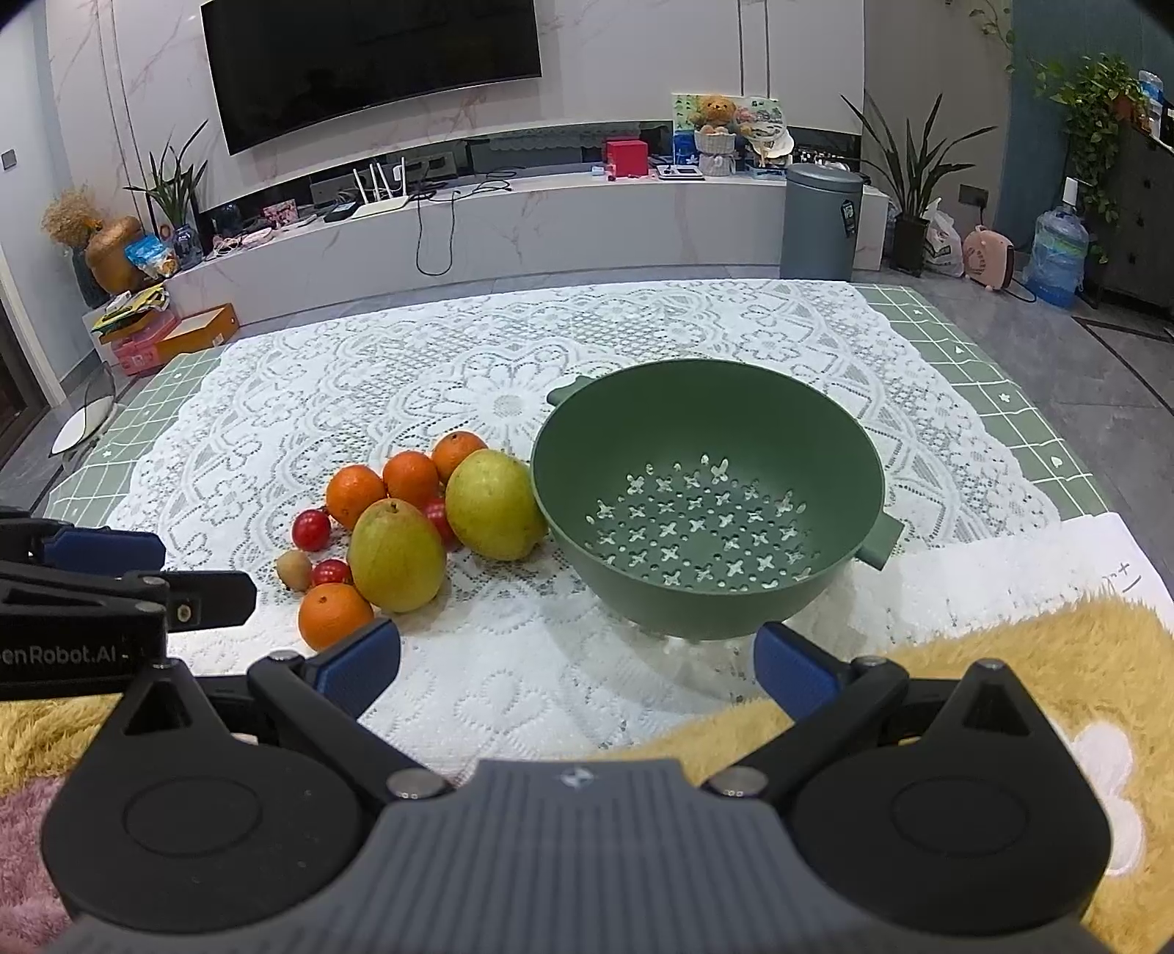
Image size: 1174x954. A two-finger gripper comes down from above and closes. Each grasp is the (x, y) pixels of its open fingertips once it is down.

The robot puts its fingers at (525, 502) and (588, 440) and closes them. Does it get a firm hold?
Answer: No

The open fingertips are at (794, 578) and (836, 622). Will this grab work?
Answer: Yes

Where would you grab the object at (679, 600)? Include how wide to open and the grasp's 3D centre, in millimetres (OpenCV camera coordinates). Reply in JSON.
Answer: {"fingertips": [[772, 572], [805, 650]], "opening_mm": 48, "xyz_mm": [102, 56, 250]}

